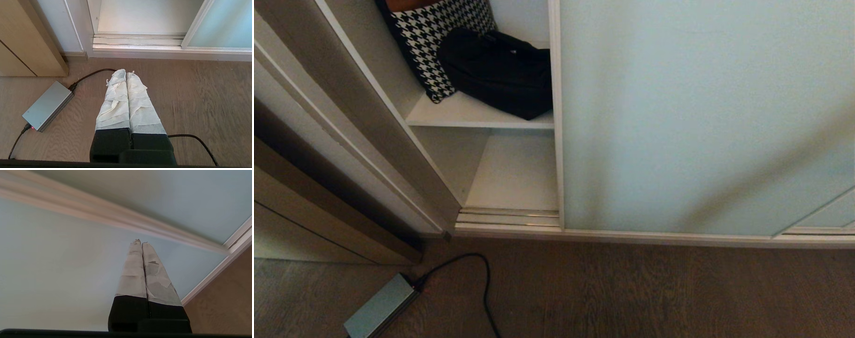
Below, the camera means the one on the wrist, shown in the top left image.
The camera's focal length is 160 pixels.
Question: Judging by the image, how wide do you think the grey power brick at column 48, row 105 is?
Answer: 0.109 m

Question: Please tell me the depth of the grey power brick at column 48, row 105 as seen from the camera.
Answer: It's 0.690 m away.

